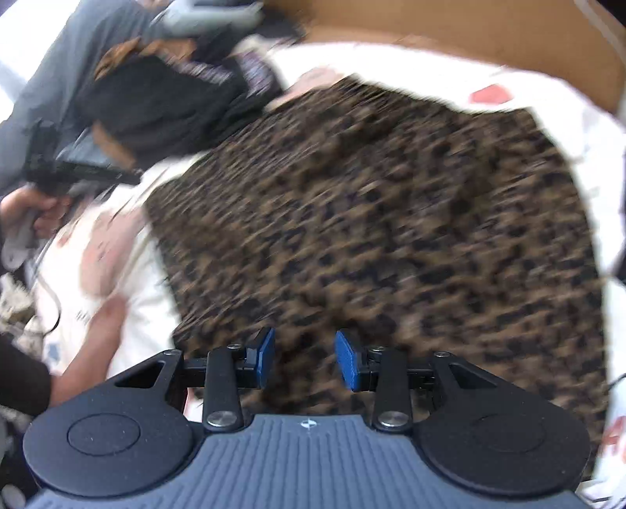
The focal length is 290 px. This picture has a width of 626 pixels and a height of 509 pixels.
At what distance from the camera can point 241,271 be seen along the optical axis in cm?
27.4

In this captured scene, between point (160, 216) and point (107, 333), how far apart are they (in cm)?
20.3

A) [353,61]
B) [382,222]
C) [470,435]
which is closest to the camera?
[470,435]

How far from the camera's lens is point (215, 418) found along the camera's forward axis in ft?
0.182

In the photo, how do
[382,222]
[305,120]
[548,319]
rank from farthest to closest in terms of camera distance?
[305,120] > [382,222] > [548,319]

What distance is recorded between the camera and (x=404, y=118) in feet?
0.957

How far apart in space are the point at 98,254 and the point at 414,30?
2.546 feet

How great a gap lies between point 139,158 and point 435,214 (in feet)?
1.774

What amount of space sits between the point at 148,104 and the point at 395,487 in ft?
2.262

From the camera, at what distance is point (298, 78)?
1.463ft

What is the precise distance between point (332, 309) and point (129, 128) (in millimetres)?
562

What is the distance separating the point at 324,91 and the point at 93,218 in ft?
1.863

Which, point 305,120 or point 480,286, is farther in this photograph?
point 305,120

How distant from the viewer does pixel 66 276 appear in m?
0.490

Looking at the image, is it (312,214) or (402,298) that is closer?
(402,298)

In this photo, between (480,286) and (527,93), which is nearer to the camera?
(480,286)

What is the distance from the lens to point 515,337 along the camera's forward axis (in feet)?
0.569

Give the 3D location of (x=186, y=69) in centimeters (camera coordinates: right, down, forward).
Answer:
(-28.2, -44.2, 50.2)

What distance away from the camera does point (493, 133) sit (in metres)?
0.237

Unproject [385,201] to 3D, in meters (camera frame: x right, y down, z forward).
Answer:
(0.067, -0.059, 0.253)

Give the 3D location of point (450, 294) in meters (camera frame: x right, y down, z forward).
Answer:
(0.104, 0.021, 0.201)

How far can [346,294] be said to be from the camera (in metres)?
0.226

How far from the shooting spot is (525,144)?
21.9 cm
